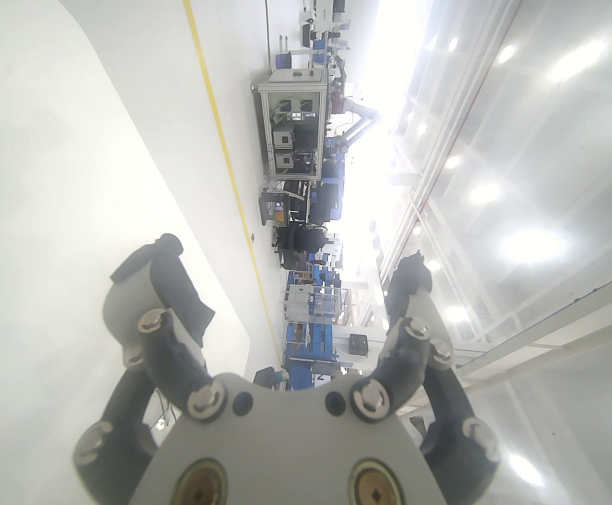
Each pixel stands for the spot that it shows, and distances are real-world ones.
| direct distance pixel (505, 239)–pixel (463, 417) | 17 feet |
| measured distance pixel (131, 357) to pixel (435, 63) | 26 feet |
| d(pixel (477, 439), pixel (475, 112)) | 21 feet |
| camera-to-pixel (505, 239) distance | 13 feet |
